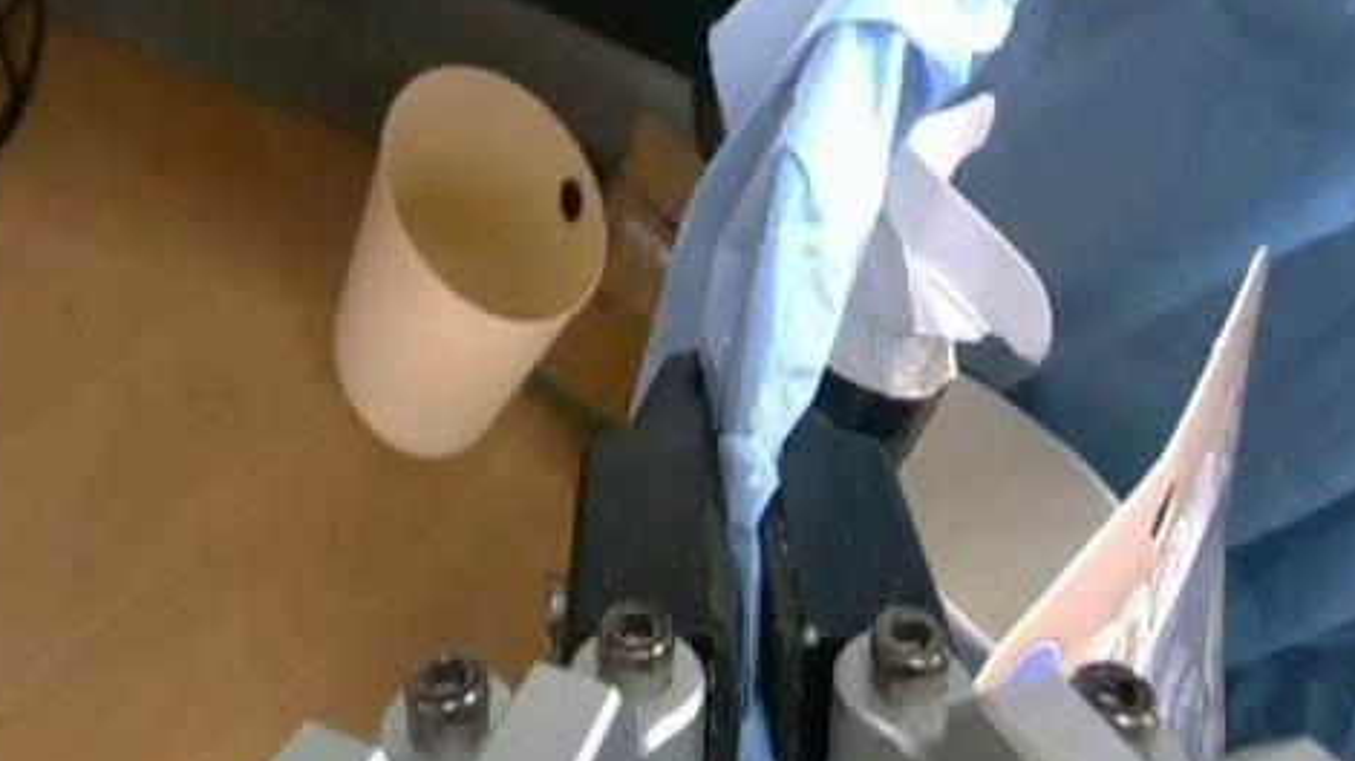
narrower than 480 millimeters, the plain cream bin near (480, 246)? Answer yes or no. Yes.
Depth reading at the plain cream bin near (480, 246)? Report lengths in millimetres. 1026 millimeters.
